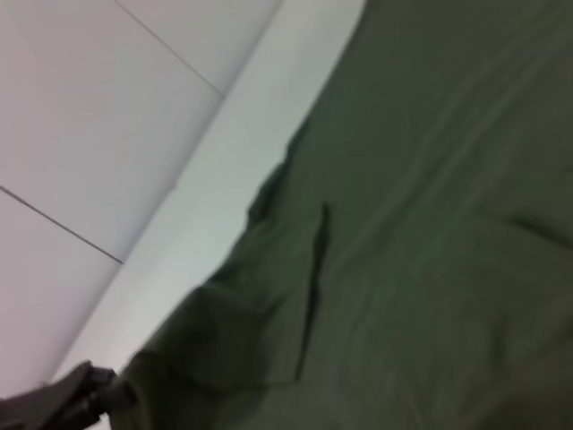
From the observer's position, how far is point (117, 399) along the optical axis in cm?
40.4

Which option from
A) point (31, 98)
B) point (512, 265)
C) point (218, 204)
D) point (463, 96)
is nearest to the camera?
point (512, 265)

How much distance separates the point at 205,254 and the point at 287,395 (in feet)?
1.03

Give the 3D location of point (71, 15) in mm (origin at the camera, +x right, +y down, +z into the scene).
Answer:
(-373, -342, 929)

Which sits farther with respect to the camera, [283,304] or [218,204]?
[218,204]

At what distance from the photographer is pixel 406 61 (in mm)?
578

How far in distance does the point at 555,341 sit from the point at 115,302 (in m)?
0.69

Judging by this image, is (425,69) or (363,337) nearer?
(363,337)

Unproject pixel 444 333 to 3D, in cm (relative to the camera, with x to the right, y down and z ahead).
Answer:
(9.0, 6.8, 32.1)

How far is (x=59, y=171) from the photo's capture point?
0.90 metres

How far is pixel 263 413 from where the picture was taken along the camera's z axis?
401mm

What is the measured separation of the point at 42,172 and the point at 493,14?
0.70m

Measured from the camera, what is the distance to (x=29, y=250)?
2.804ft

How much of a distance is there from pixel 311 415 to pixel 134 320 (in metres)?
0.42

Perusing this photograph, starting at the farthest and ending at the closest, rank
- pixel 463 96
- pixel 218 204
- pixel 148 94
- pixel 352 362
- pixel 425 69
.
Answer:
1. pixel 148 94
2. pixel 218 204
3. pixel 425 69
4. pixel 463 96
5. pixel 352 362

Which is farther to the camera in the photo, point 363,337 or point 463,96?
point 463,96

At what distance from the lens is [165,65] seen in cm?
103.4

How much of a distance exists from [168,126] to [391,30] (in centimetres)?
51.5

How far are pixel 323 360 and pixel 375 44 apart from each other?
1.398 feet

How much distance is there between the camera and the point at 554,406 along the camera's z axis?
0.812 ft

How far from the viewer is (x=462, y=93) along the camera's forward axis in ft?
1.52

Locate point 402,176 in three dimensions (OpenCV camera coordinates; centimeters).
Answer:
(9.3, -3.4, 45.3)

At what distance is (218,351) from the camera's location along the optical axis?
1.504 feet
